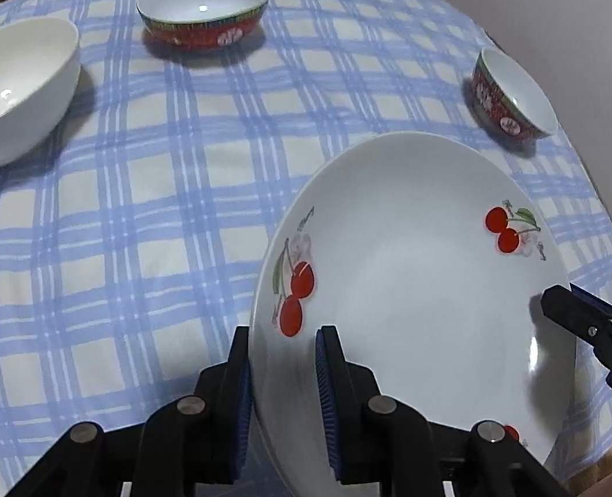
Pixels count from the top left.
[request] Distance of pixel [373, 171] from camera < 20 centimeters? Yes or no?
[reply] Yes
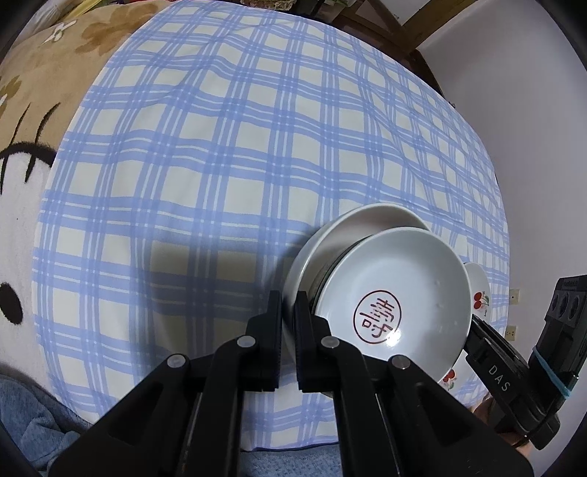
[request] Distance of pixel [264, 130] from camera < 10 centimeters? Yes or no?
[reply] No
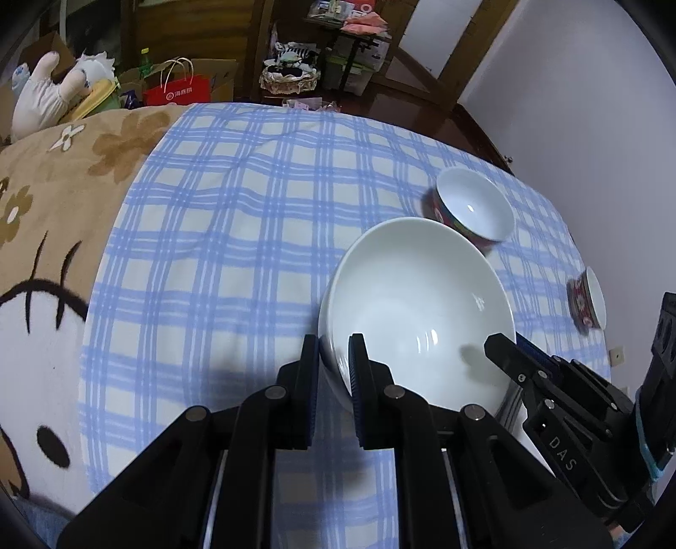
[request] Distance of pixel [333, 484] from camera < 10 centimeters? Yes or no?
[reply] No
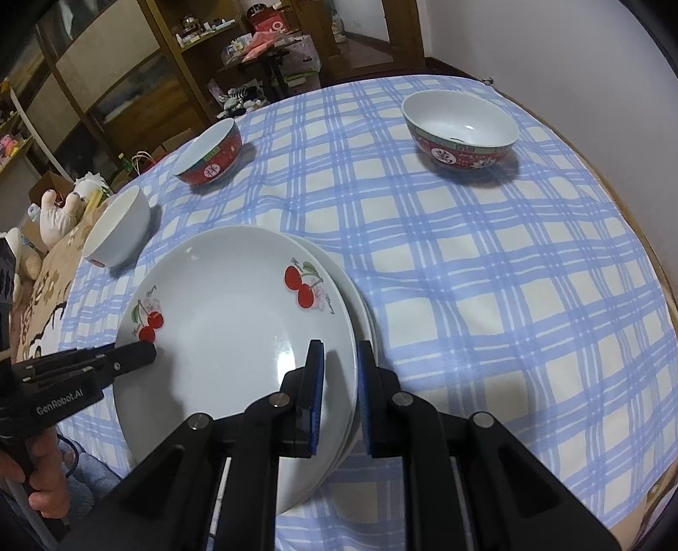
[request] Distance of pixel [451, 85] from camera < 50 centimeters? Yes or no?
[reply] Yes
